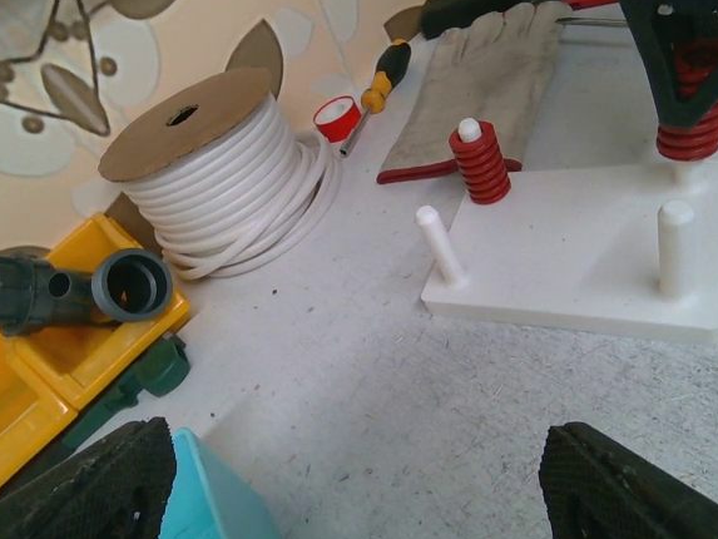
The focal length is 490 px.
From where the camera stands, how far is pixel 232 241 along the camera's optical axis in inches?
16.68

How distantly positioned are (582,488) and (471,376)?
0.679ft

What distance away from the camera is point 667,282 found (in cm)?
23.8

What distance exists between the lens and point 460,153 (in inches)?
12.47

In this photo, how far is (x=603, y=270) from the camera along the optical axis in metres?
0.274

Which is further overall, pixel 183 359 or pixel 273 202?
pixel 273 202

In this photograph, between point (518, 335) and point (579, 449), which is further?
point (518, 335)

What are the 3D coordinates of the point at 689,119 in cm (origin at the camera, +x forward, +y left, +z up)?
(22.7, -15.5, 7.0)

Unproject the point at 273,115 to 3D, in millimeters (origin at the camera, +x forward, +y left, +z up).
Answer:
(420, 73, 131)

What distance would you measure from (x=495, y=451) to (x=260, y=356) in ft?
0.626

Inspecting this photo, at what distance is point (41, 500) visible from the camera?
62 mm

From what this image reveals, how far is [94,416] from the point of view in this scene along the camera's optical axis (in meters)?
0.382

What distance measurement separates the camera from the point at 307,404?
0.319 metres

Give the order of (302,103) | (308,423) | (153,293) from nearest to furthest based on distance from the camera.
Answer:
(308,423) < (153,293) < (302,103)

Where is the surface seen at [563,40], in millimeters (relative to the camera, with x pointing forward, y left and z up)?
(462, -193, 216)

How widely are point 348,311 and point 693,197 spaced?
227 millimetres

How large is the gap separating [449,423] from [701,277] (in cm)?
15.0

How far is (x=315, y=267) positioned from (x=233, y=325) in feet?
0.274

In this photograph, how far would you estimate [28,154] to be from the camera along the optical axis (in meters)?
0.440

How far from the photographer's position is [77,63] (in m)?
0.438

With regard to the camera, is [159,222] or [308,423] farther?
[159,222]

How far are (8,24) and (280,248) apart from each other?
287 mm

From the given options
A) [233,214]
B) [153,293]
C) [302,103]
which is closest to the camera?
[153,293]
